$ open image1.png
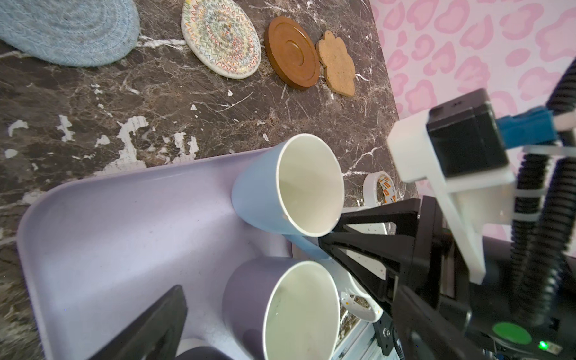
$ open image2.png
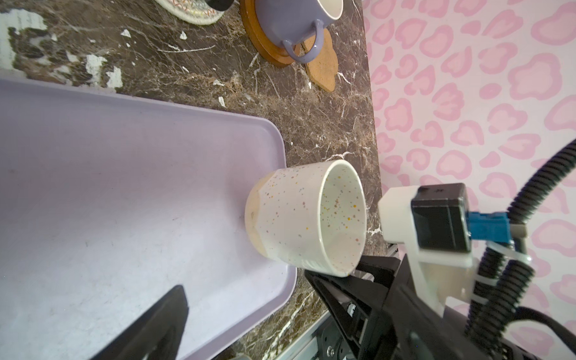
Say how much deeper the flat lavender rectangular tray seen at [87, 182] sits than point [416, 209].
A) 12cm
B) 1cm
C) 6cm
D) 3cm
D) 3cm

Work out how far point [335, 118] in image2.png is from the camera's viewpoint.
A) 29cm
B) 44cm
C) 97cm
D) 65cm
B) 44cm

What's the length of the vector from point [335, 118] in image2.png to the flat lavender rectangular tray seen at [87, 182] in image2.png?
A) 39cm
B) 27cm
A) 39cm

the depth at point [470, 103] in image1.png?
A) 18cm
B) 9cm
B) 9cm

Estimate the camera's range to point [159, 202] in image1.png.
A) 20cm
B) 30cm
A) 20cm

